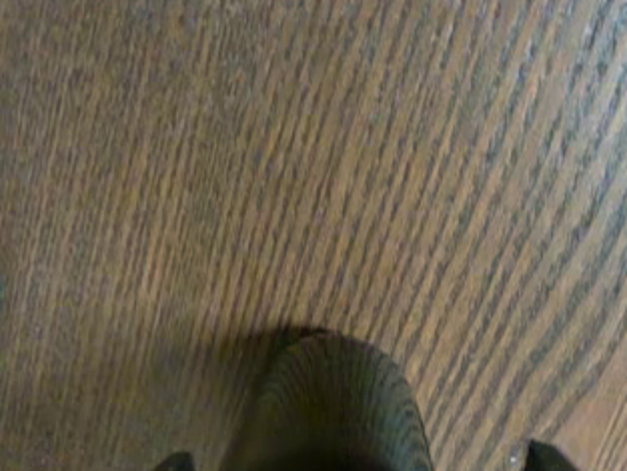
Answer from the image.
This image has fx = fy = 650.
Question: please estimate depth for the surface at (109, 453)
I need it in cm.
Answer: 13.9 cm

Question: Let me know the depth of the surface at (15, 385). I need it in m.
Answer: 0.138 m

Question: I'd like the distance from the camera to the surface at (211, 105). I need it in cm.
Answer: 12.3 cm

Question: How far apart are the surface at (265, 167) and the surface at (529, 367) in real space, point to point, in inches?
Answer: 2.6 in

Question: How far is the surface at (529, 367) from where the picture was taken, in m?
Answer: 0.127 m

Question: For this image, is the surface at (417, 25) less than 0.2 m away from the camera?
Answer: yes

